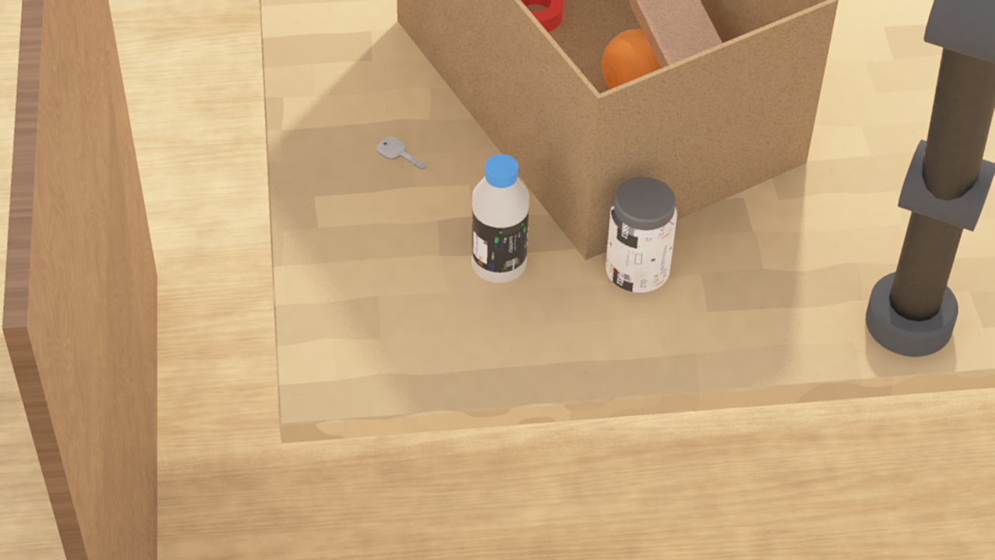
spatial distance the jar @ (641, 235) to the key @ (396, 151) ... 0.3 m
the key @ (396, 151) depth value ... 2.0 m
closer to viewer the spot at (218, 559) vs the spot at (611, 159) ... the spot at (611, 159)
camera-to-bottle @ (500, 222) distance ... 1.9 m
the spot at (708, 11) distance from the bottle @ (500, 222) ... 0.4 m
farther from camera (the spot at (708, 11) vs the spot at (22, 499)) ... the spot at (22, 499)
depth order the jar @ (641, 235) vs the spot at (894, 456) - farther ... the spot at (894, 456)
